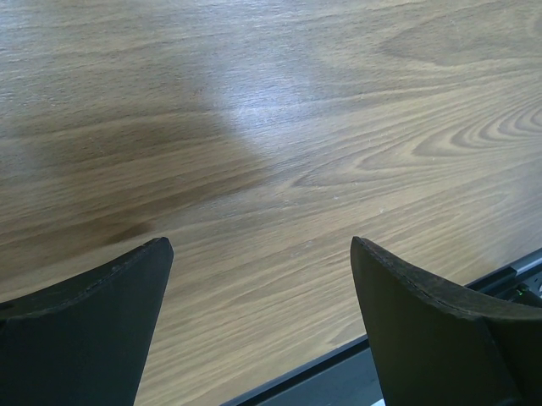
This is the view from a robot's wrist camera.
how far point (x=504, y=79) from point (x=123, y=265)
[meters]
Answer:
~0.259 meters
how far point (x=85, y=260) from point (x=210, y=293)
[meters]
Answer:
~0.073 meters
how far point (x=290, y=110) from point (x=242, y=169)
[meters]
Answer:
~0.038 meters
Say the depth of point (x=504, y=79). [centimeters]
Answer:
~22.3 centimeters
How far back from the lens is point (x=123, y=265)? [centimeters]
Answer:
~10.8 centimeters
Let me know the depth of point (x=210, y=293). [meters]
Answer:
~0.199 meters
